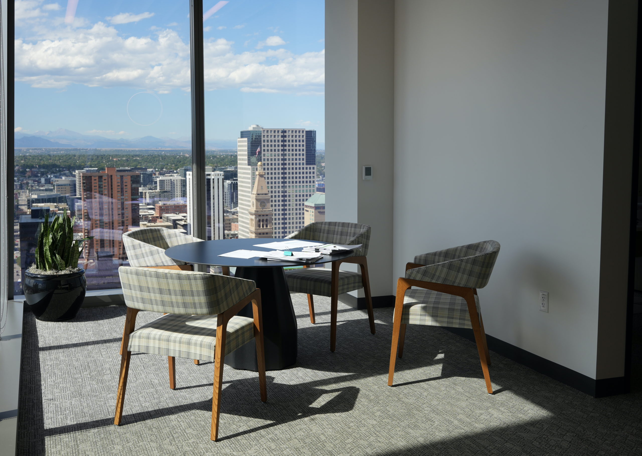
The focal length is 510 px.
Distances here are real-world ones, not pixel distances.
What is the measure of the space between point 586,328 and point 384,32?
3037 mm

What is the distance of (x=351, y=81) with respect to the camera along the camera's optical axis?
4621 millimetres

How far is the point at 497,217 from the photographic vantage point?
3.47m

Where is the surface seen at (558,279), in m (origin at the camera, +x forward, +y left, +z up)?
(2.99, -1.40, -0.30)

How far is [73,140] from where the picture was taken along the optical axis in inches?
184

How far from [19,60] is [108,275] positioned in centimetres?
206

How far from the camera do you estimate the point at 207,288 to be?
2221 mm

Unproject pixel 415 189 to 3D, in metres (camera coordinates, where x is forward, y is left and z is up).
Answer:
(4.39, -0.82, 0.34)

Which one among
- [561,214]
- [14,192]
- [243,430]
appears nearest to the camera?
[243,430]

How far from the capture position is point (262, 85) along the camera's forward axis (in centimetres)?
529

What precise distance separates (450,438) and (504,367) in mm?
1035

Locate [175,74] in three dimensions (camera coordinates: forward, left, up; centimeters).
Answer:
(493, 142, 150)

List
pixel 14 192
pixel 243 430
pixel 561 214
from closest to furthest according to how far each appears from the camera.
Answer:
1. pixel 243 430
2. pixel 561 214
3. pixel 14 192

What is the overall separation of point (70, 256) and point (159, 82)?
72.2 inches

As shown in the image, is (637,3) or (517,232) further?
(517,232)

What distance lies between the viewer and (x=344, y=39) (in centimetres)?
470

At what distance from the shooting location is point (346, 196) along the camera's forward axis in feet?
15.7

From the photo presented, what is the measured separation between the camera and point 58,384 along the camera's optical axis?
2.96 metres

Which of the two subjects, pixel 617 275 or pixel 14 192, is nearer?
pixel 617 275

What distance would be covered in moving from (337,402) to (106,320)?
2452 millimetres

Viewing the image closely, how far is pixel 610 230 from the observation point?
2719 millimetres

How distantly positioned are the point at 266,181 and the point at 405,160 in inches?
63.8

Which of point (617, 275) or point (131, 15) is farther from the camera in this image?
point (131, 15)
